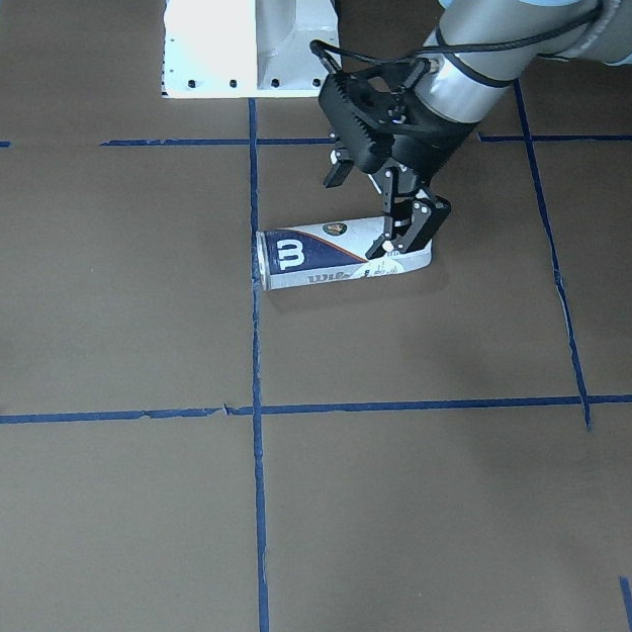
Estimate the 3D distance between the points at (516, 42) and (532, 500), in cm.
52.0
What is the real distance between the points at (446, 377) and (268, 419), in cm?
22.5
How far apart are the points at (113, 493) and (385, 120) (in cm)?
51.0
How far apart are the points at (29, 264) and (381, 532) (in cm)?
54.9
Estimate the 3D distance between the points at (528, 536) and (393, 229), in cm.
39.4
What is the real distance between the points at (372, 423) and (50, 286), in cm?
44.0
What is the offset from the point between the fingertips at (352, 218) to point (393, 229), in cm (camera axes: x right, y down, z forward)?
3.4, 1.9, -6.2
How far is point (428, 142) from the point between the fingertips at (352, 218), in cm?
14.8
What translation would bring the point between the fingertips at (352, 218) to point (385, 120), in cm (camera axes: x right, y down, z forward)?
1.3, -4.7, -17.7
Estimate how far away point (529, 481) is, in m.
0.811
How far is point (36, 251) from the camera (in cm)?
90.8
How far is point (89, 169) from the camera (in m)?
0.963
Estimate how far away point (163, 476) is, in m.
0.799
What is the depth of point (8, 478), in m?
0.787
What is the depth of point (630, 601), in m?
0.761
